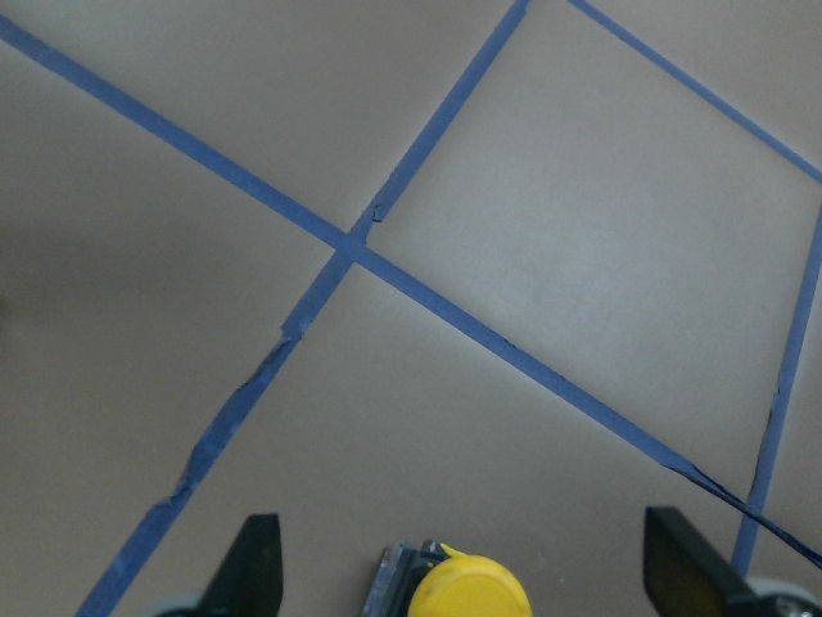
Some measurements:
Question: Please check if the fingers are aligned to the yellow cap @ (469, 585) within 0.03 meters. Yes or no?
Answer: no

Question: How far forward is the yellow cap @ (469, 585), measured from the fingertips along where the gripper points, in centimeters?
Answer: Approximately 4.3 centimeters.

